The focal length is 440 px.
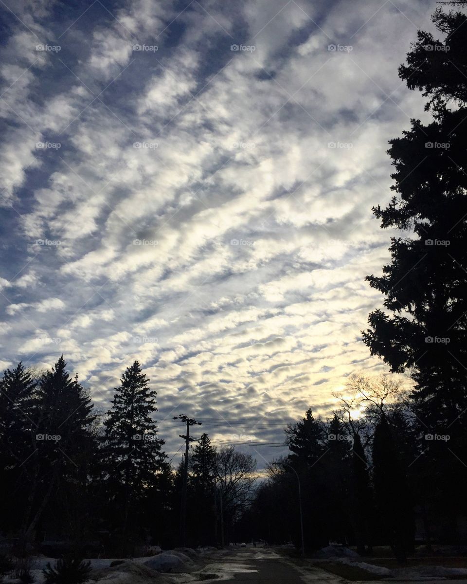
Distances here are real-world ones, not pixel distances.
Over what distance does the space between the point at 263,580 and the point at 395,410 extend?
27.0 meters

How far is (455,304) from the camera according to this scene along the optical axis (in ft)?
51.3

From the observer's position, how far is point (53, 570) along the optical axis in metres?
14.4

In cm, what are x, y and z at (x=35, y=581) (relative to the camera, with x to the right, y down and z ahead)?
(-679, 994, 1513)

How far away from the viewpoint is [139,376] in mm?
51531

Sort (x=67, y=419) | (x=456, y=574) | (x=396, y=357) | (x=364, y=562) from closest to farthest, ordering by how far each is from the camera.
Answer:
(x=396, y=357) < (x=456, y=574) < (x=364, y=562) < (x=67, y=419)

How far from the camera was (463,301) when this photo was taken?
15383mm

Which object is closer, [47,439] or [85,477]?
[85,477]

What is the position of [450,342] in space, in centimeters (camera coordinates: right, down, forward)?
(753, 174, 1527)

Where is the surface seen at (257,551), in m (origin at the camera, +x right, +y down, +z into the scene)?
(3.57, 39.22, 66.75)

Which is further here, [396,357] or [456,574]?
[456,574]

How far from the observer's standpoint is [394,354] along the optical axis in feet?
51.9

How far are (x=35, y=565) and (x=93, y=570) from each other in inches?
133

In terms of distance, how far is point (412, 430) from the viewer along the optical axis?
143ft

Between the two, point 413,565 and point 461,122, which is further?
point 413,565

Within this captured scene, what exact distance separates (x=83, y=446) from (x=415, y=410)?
91.8ft

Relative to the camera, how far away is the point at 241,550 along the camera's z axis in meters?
71.8

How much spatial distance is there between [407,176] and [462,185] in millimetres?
2047

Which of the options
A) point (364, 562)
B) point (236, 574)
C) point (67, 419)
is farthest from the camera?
point (67, 419)

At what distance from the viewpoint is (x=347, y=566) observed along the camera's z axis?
94.8ft

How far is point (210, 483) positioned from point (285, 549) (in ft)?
54.0

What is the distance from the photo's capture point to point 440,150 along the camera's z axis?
56.5 feet

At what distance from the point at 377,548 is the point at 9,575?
49.1 metres
